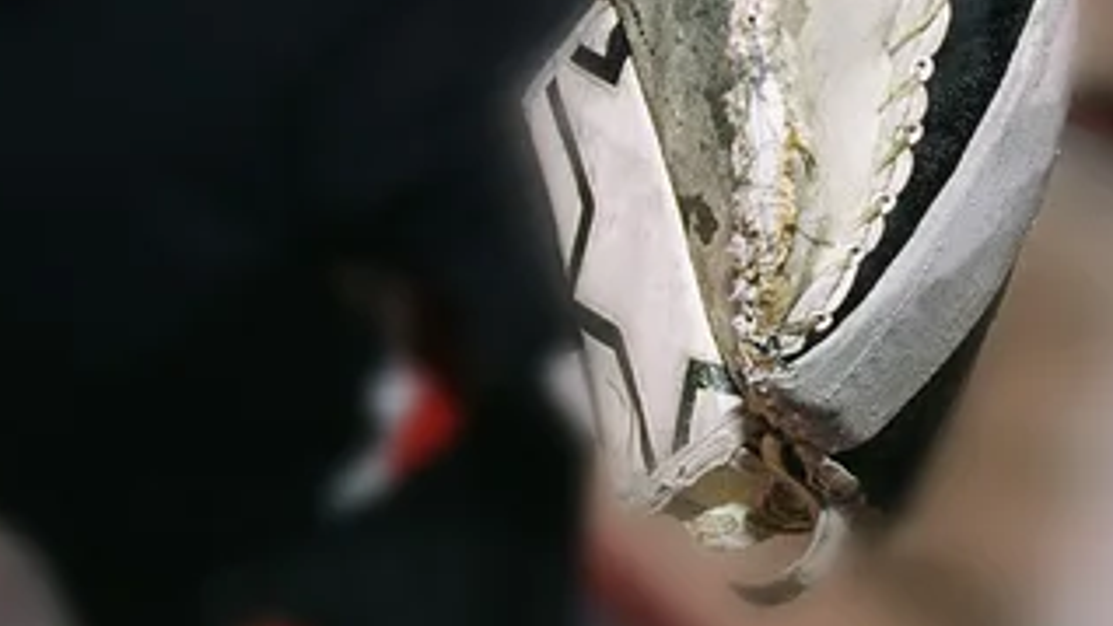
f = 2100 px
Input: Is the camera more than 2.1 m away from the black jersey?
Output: no
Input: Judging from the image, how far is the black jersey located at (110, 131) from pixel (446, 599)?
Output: 0.40 m
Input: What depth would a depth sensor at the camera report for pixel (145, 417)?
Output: 1.36 m
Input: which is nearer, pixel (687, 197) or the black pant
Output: pixel (687, 197)
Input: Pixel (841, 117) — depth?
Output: 0.55 m
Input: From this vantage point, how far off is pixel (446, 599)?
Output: 1.38 m
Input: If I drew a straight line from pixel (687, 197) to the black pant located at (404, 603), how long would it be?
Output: 0.83 m
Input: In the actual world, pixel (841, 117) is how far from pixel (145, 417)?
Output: 0.86 m
